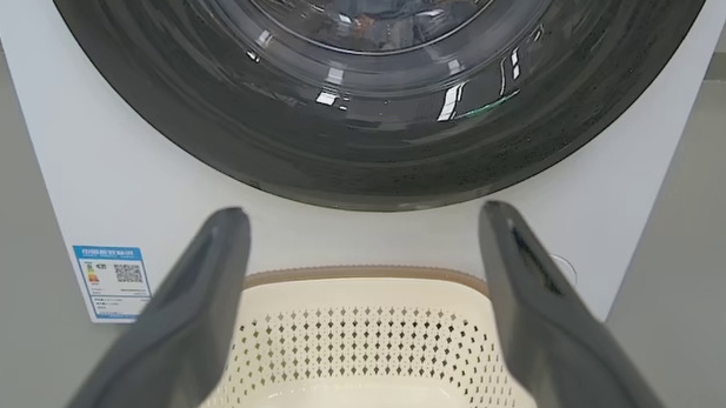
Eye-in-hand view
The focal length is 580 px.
(1) Compared to the spot at pixel (232, 95), how much farther from the lens is the spot at pixel (158, 215)?
[A] 176 millimeters
[B] 103 millimeters
[C] 303 millimeters
Solution: B
(2) I want the one farther from the camera, the spot at pixel (25, 175) or the spot at pixel (433, 272).
[A] the spot at pixel (433, 272)
[B] the spot at pixel (25, 175)
Solution: B
(3) camera to the spot at pixel (238, 27) distance pls
[A] 419 millimeters
[B] 618 millimeters
Solution: A
(4) Quick one: depth of the spot at pixel (294, 72)?
[A] 236 millimeters
[B] 433 millimeters
[C] 129 millimeters
Solution: B
(5) How far does the spot at pixel (646, 276) lie from the point of view of this shot?
[A] 701 millimeters
[B] 1280 millimeters
Solution: A
(6) how far between the spot at pixel (646, 276) and the spot at pixel (238, 27)
[A] 4077 millimeters
[B] 566 millimeters
[C] 1093 millimeters
[D] 2111 millimeters
Solution: B
